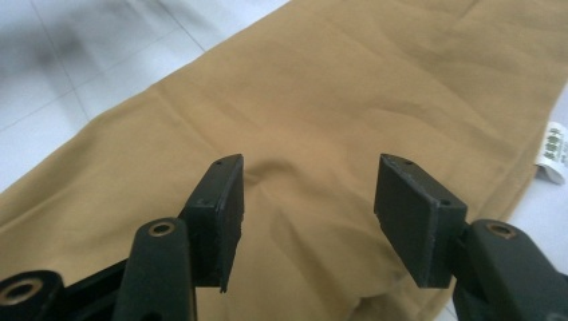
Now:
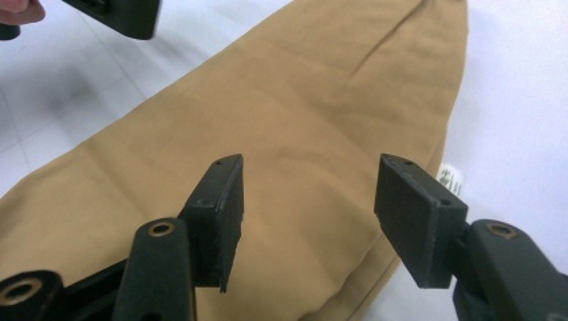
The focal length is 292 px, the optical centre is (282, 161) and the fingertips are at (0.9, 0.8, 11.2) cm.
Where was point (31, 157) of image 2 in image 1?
[86, 104]
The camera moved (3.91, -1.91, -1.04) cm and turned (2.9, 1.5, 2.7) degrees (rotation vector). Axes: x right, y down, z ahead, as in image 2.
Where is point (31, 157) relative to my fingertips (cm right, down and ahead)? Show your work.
Same point in image 1: (86, 104)
Lens distortion: small
Without the rotation = (86, 104) rotated by (-2.9, -1.5, -2.7) degrees = (74, 128)
Parallax in x = 74 - 31 = 43 px
Pixels from centre = 74 - 282 = -208 px
Depth = (focal length * move right - pixels from centre * move ahead) / parallax = (292 * 3.91 - (-208) * (-1.04)) / 43 = (1141.72 - 216.32) / 43 = 925.4 / 43 = 21.5 cm
Right of the camera ~ -18.7 cm
Down from the camera ~ -0.3 cm
Offset = (right, down, depth) - fingertips = (-18.7, -0.3, 21.5) - (0.9, 0.8, 11.2) = (-19.6, -1.1, 10.3) cm
Between the fingers? no
